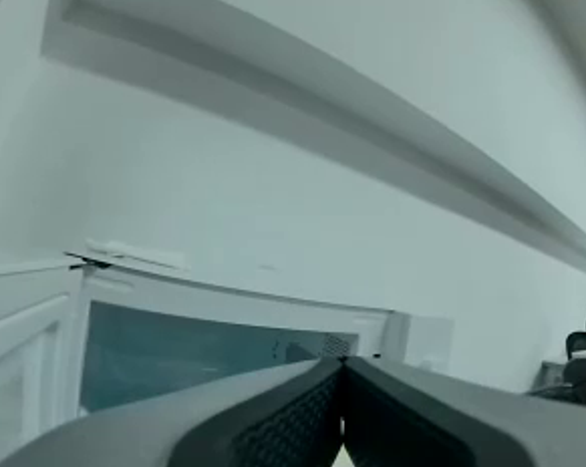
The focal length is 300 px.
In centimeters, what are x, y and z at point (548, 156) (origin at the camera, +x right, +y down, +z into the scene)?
(114.0, -34.1, 104.2)

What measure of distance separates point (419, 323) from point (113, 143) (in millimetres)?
614

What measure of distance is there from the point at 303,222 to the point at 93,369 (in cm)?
49.9

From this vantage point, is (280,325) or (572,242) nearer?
(280,325)

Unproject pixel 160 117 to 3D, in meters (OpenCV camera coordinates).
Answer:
(-0.279, -0.232, 0.590)

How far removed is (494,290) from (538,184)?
1.558ft

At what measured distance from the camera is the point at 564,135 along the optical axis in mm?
1190

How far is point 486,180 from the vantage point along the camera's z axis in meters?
0.973

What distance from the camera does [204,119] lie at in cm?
62.8

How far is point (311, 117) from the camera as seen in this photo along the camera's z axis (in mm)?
735

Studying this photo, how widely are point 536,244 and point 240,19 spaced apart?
159.4 cm

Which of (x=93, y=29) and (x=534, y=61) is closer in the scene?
(x=93, y=29)

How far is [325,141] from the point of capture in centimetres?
74.8

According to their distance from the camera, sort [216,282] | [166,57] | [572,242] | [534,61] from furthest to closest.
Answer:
[572,242] → [534,61] → [166,57] → [216,282]

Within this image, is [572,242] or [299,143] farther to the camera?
[572,242]

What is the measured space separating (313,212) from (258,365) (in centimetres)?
36.1

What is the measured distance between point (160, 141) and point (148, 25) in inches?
10.99

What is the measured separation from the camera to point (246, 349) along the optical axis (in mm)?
558

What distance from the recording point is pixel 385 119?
2.512ft

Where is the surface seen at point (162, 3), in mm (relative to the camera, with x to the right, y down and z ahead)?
(-282, -452, 507)

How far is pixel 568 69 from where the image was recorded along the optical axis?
4.665 ft

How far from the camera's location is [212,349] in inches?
21.16

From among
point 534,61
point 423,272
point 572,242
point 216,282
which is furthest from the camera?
point 572,242
